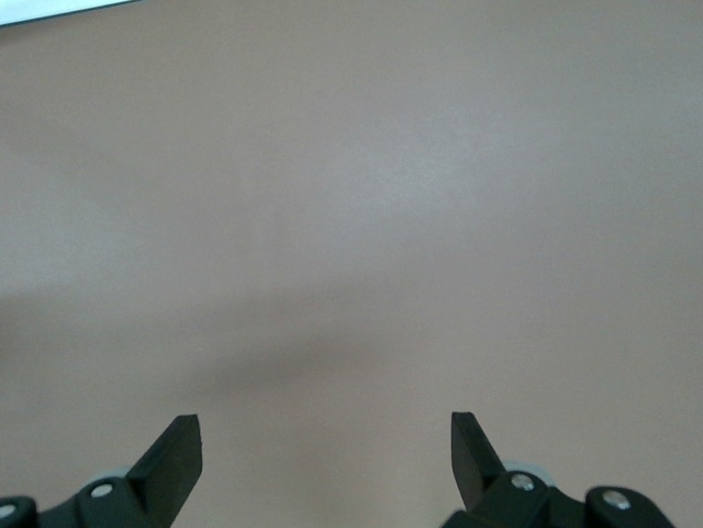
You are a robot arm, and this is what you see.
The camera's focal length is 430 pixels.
Can you tell how far the surface at (126, 468) is from the camera? Measure in centimeters.

67.1 centimetres

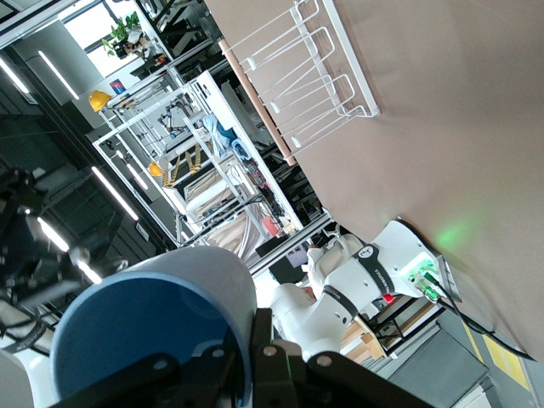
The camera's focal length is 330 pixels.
Can you tell how far the surface at (459, 49) is from the camera? Measure in centimeters.

37.7 centimetres

